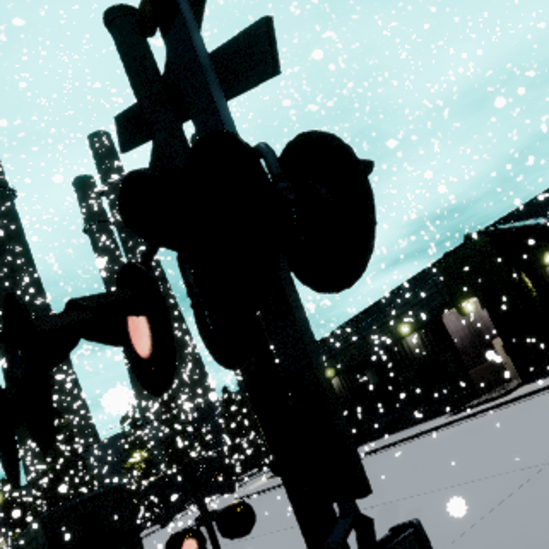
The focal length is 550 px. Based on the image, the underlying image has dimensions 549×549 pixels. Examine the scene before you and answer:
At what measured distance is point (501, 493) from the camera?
31.6ft

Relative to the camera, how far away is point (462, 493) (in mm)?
11119

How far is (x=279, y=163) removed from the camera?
101 inches

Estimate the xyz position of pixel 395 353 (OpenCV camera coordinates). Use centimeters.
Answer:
(777, 492, 3353)

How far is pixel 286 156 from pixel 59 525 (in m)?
21.0

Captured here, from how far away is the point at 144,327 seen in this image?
124 inches

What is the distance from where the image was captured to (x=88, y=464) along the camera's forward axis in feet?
268

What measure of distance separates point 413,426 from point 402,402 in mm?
1576

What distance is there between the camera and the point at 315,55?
27.0ft

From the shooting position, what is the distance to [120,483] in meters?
21.5

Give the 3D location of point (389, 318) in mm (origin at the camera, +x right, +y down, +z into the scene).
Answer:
(7384, 2791, 33738)

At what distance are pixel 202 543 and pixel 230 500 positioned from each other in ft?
159

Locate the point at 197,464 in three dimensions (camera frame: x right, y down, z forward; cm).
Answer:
(-890, 2392, 7283)

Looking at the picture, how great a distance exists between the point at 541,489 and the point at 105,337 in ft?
27.3

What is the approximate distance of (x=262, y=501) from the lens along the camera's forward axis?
34835 mm

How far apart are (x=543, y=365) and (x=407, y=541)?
2578cm

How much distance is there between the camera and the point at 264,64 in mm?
2525

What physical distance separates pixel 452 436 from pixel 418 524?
2189 centimetres
